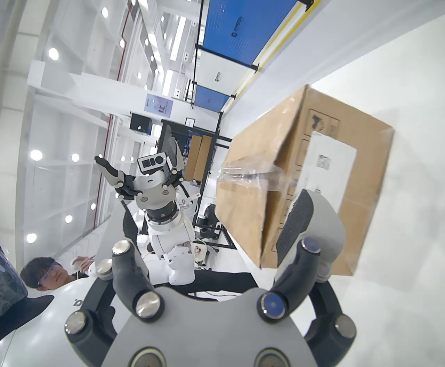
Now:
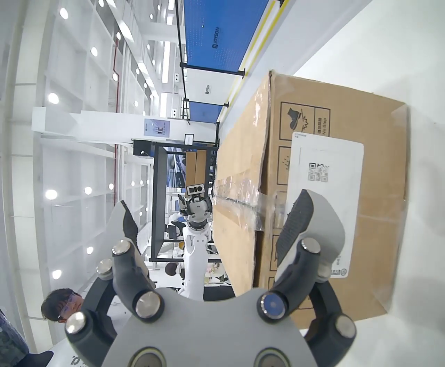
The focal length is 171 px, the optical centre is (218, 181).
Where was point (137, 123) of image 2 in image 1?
[139, 96]
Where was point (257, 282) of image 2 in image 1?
[267, 234]
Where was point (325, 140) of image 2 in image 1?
[332, 141]
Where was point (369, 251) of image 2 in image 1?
[346, 225]
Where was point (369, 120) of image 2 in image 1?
[364, 134]
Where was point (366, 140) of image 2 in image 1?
[359, 147]
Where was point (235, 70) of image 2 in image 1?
[249, 63]
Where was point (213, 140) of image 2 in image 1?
[213, 129]
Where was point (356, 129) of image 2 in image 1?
[354, 138]
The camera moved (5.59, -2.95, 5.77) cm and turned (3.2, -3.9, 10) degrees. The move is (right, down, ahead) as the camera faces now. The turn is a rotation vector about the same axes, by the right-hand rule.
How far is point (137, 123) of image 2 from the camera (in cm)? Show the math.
Same point in image 1: (139, 96)
Lens distortion: small
Without the rotation = (139, 96) rotated by (-3.2, 3.9, -10) degrees = (142, 123)
Parallax in x = 142 − 137 = 5 px, too small to triangulate
Estimated depth ≈ 391.8 cm
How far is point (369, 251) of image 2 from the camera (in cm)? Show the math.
Same point in image 1: (346, 225)
Lens distortion: too large to triangulate
Estimated depth ≈ 16.3 cm
